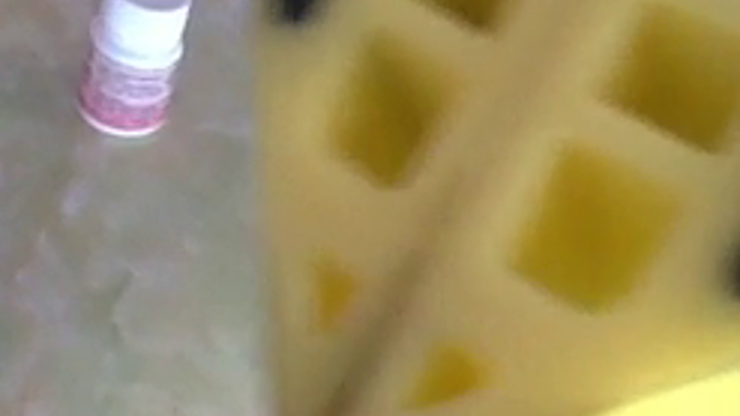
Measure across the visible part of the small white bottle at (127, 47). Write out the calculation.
Actual size ~ 2.7 cm
Edges: (90, 39), (178, 59)
Size in pixels = sqrt((178 - 90)**2 + (59 - 39)**2) = 90 px
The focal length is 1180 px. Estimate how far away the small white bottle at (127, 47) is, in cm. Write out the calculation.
Depth = focal length * actual size / size in pixels = 1180 * 2.7 / 90 = 35.4 cm
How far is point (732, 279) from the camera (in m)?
0.075
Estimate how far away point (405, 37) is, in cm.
8.8
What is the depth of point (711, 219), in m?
0.076
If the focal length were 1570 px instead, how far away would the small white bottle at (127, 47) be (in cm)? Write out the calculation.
Depth = focal length * actual size / size in pixels = 1570 * 2.7 / 90 = 47.1 cm
